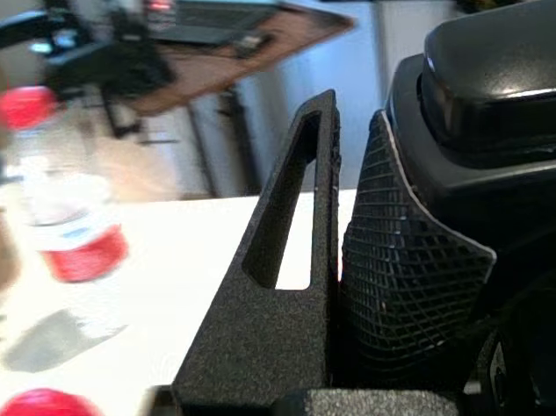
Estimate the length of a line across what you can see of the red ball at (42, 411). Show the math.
Physical span ≈ 5.4 cm
Endpoints: (0, 411), (97, 413)
Span in pixels = √((97 − 0)² + (413 − 411)²) = 97 px
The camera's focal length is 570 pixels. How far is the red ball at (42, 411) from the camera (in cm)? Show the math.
Distance from the camera = focal length × physical span ÷ span in pixels = 570 × 5.4 ÷ 97 = 31.7 cm
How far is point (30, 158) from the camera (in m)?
0.402
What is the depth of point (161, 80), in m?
1.057
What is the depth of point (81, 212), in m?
0.421
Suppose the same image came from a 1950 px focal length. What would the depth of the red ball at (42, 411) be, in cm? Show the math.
Distance from the camera = focal length × physical span ÷ span in pixels = 1950 × 5.4 ÷ 97 = 108.6 cm
